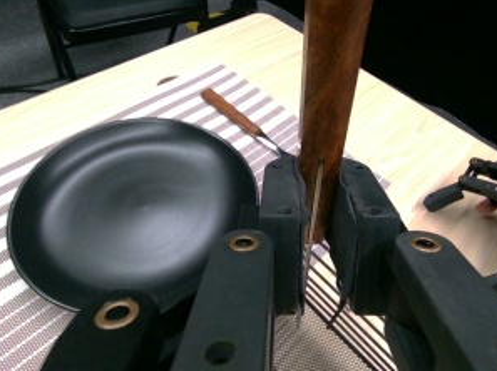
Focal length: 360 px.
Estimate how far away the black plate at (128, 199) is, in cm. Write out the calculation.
Physical span ≈ 20.2 cm
Edges: (62, 304), (186, 124)
Span in the image = √((186 − 62)² + (304 − 124)²) = 219 px
Depth = focal length × physical span ÷ span in the image = 360 × 20.2 ÷ 219 = 33.2 cm
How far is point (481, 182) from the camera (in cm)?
35.9
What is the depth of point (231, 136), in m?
0.43
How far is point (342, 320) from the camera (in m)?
0.31
